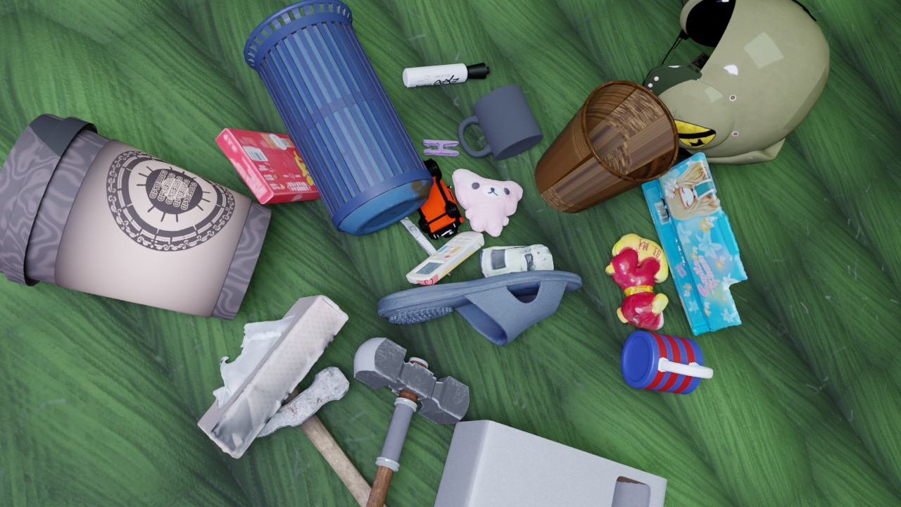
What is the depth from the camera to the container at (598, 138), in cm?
85.1
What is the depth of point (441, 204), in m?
0.803
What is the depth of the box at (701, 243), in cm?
88.3
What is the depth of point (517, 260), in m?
0.837
